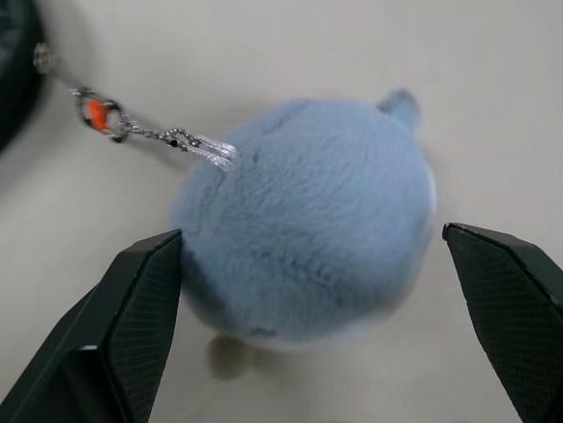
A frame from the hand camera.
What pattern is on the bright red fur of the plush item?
The fur is grey-blue, not red
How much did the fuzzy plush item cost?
Can't tell from the photo
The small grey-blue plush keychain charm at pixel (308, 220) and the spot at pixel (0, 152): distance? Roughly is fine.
12 cm.
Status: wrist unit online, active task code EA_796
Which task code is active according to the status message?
EA_796
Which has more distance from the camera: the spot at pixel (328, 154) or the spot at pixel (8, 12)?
The spot at pixel (8, 12).
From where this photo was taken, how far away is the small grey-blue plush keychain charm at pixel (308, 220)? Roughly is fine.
8 cm.
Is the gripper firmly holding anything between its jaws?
No, its jaws look open around a plush charm
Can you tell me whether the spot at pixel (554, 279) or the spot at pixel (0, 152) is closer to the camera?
The spot at pixel (554, 279).
